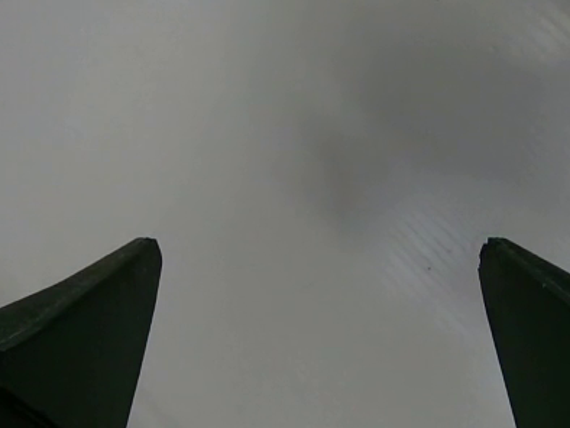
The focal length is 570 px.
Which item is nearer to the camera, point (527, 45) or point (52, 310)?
point (52, 310)

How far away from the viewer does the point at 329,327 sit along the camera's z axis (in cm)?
28.7

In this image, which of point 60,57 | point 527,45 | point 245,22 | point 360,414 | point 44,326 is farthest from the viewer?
point 60,57

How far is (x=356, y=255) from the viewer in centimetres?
26.7

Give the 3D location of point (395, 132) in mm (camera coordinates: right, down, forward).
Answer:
(47, -35, 239)

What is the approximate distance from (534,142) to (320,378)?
163 mm

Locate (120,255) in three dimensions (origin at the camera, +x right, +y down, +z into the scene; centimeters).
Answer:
(-3.8, 0.9, 13.5)

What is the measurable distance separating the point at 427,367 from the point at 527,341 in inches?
6.29

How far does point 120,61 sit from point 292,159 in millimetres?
110

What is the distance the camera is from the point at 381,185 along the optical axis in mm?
250

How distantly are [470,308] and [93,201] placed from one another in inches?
8.68

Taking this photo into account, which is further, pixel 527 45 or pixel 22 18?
pixel 22 18

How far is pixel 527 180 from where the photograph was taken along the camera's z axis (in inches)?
8.59

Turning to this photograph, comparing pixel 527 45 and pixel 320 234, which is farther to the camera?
pixel 320 234

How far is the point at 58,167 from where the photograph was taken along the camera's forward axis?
0.347m

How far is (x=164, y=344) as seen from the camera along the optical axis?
35.0 centimetres

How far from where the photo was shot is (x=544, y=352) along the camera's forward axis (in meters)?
0.107

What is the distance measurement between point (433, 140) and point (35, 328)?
0.178 meters

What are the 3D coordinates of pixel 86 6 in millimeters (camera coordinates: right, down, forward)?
(-104, -109, 299)

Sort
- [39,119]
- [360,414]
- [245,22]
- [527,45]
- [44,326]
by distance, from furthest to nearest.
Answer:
[39,119]
[360,414]
[245,22]
[527,45]
[44,326]

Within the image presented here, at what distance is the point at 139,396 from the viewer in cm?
37.7

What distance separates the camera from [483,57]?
212 mm
